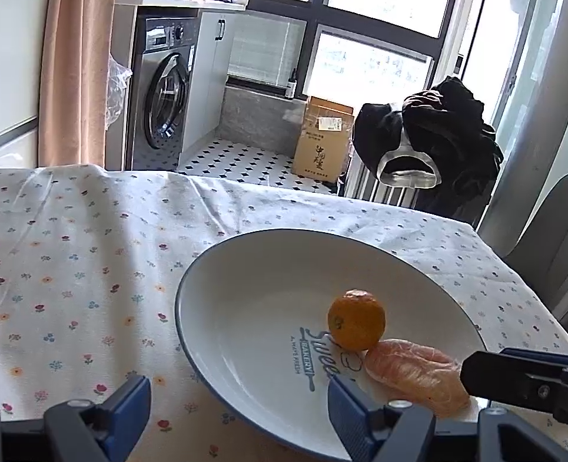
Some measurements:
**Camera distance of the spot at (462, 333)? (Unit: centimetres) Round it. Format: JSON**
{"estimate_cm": 29}

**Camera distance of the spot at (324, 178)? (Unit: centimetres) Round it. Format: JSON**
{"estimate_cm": 252}

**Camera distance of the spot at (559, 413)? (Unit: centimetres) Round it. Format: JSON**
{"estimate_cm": 12}

